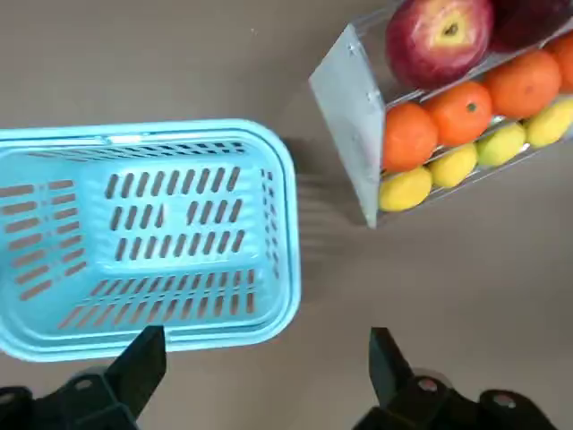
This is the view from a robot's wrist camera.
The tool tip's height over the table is 37.7 centimeters.
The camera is 52.2 centimeters above the table.
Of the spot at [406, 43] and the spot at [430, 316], the spot at [406, 43] is higher.
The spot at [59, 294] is 9.6 centimeters above the table.
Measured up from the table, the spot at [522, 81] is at 15.4 centimeters.
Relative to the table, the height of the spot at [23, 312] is 15.1 centimeters.
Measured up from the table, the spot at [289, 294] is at 17.8 centimeters.
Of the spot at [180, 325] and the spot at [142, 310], the spot at [180, 325] is higher.
